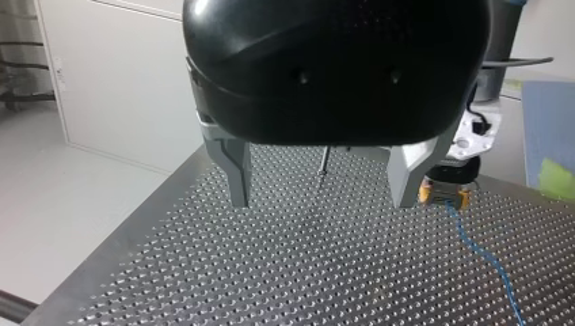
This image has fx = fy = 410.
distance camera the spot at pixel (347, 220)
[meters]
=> 0.714 m
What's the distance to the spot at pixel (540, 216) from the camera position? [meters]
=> 0.804 m
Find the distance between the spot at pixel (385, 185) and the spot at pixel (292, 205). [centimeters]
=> 21.0 cm
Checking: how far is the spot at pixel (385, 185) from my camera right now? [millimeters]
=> 818 mm
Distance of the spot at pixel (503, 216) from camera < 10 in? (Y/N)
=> N
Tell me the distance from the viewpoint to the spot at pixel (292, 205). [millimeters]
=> 727 mm
